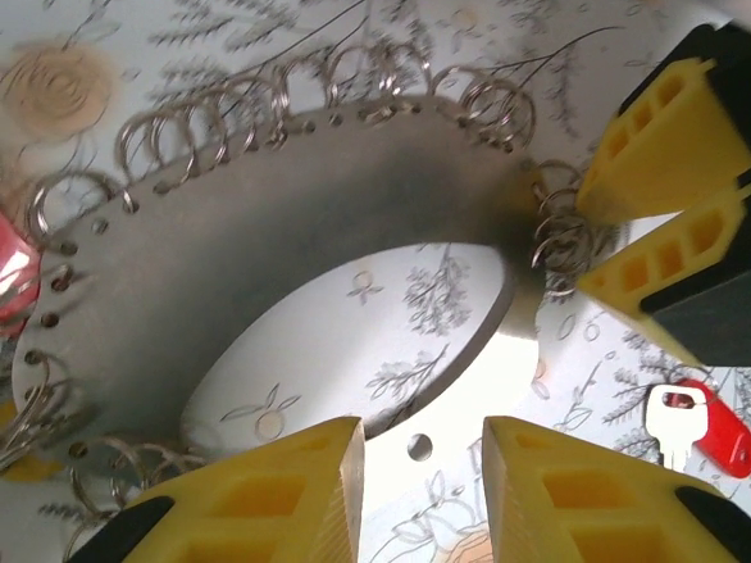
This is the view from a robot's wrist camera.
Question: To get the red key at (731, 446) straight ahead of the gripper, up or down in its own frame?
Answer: down

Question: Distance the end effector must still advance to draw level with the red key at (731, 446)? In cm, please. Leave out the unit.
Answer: 7.6

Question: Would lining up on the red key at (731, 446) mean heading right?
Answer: Yes.

